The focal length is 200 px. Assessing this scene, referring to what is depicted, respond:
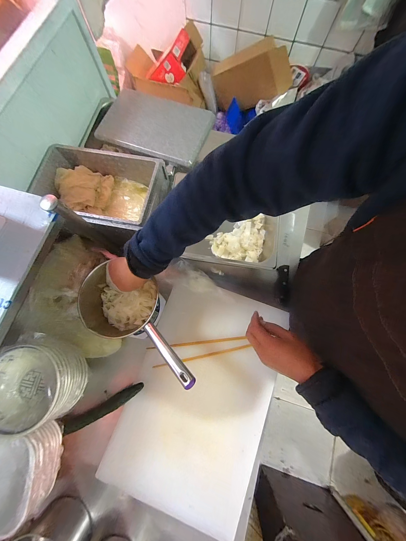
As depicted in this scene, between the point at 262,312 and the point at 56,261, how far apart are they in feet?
2.01

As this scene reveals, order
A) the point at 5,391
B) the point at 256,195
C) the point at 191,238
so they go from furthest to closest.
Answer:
the point at 5,391
the point at 191,238
the point at 256,195

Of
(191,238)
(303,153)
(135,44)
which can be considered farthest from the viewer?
(135,44)

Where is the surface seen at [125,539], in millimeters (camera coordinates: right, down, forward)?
(-185, 643, 468)

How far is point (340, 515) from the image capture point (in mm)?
897

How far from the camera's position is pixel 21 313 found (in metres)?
0.46

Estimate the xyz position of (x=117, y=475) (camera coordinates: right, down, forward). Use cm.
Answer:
(-21.3, 51.1, 48.8)

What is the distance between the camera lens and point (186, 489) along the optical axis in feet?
1.54

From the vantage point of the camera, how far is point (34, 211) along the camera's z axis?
0.36 m

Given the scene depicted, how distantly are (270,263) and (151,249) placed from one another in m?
0.33

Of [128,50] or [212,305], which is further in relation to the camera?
[128,50]

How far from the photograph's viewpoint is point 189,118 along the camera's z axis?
619 mm

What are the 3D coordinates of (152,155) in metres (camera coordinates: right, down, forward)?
(-0.155, -0.353, 0.600)

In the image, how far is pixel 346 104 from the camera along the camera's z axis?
0.571 ft

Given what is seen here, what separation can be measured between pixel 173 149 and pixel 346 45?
1164 mm

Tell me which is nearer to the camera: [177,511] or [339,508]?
[177,511]

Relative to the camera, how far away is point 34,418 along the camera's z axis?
41.4 cm

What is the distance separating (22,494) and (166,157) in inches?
34.77

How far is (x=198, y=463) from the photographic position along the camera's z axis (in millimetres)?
481

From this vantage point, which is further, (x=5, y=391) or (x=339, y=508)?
(x=339, y=508)

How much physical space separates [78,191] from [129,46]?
4.005 ft

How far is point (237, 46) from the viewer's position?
1039 mm

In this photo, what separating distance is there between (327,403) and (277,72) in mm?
1481
